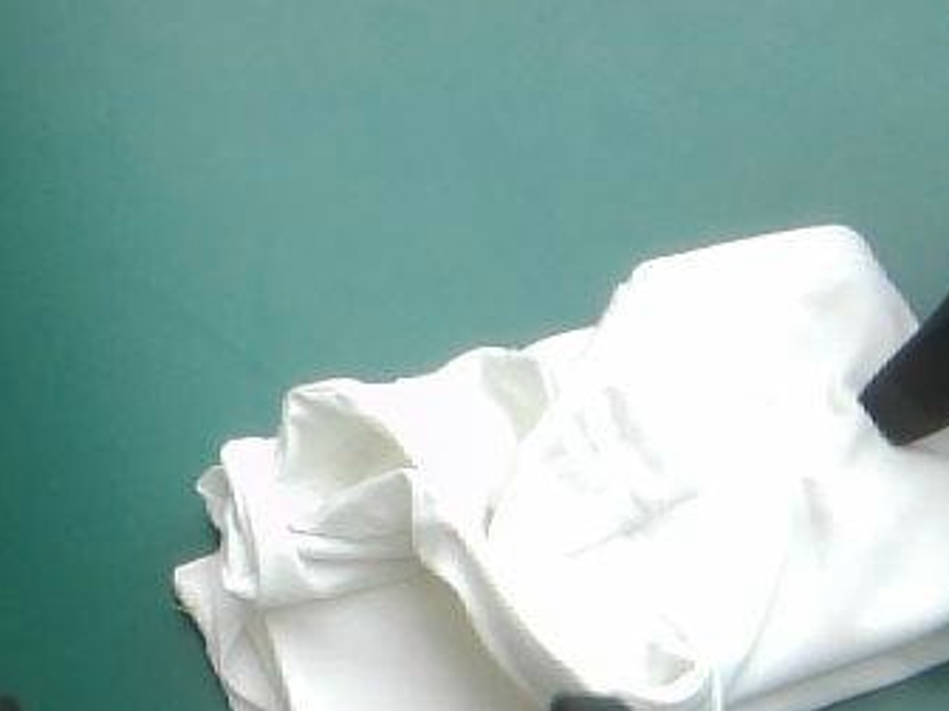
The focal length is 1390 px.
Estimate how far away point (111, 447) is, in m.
0.51
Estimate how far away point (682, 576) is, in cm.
44.8
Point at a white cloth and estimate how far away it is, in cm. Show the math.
Pixel: (651, 509)
Edges: (220, 670), (879, 435)
Apparent size = sqrt((879 - 220)^2 + (670 - 435)^2) = 700 px
Real size ≈ 23.4 cm
Depth = focal length * real size / apparent size = 1390 * 23.4 / 700 = 46.5 cm
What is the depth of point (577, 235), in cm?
53.4
